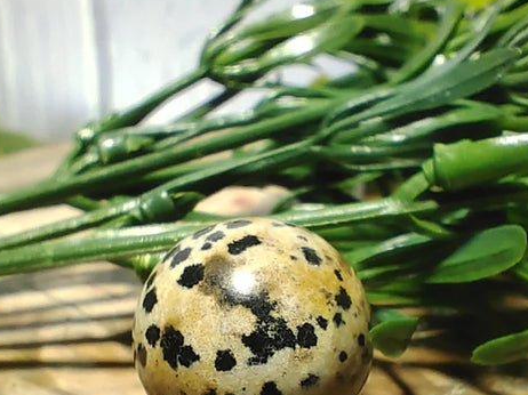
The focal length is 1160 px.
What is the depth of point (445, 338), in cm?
16.2
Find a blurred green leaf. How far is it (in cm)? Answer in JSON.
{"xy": [482, 256], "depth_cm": 13.9}
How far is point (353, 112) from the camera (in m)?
0.15
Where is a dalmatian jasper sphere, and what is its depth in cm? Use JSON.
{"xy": [252, 337], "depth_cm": 12.2}
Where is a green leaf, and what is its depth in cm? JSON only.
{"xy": [296, 48], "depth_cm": 16.4}
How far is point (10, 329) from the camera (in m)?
0.16
